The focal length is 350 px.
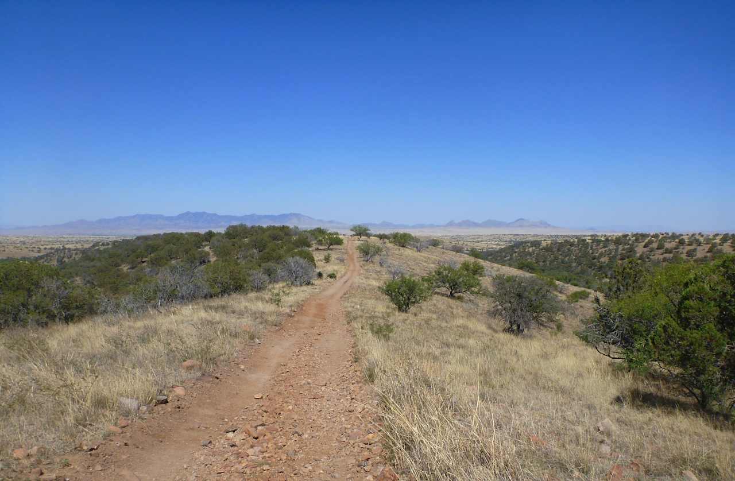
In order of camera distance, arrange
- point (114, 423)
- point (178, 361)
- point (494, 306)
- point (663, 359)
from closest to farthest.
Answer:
1. point (114, 423)
2. point (663, 359)
3. point (178, 361)
4. point (494, 306)

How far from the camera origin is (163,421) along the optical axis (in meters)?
5.18

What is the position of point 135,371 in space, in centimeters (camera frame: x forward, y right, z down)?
(624, -414, 233)

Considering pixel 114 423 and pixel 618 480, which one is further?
pixel 114 423

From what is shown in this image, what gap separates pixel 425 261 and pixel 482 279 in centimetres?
1062

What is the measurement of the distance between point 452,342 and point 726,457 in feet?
24.7

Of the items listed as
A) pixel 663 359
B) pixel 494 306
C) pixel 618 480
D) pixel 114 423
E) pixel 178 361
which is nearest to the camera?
pixel 618 480

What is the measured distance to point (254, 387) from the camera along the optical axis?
6.98 m

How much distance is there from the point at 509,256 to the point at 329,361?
70.8 meters

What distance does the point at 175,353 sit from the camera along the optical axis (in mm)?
7625

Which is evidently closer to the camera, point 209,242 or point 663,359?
point 663,359

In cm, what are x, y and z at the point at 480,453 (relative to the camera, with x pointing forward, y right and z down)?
(363, 117, 221)

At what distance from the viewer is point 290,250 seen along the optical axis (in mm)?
36500

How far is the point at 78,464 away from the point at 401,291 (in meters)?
15.4

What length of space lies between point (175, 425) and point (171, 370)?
187 centimetres

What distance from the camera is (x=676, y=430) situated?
5.13 m

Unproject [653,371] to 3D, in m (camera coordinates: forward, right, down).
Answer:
(8.51, 6.95, 3.19)

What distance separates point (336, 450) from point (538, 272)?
4615cm

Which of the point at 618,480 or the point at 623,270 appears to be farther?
the point at 623,270

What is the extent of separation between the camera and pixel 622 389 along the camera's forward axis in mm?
7547

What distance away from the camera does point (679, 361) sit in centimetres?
577

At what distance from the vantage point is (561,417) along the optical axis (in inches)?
215

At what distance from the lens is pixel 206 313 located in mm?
12070
